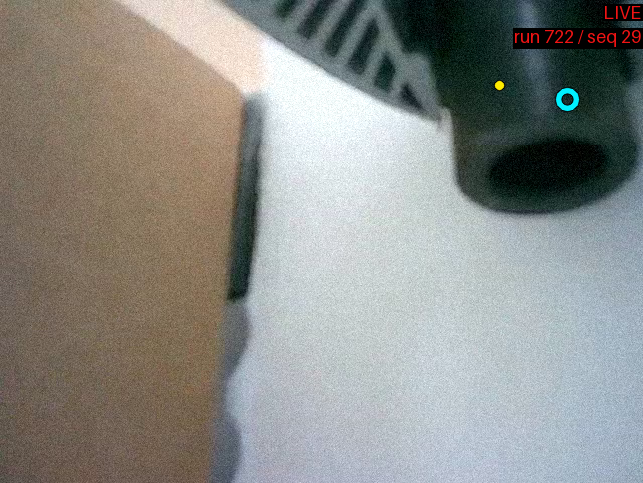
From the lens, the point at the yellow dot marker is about 2.7 inches away.
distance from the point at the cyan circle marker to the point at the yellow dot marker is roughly 0.4 inches
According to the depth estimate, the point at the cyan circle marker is 2.6 inches from the camera.
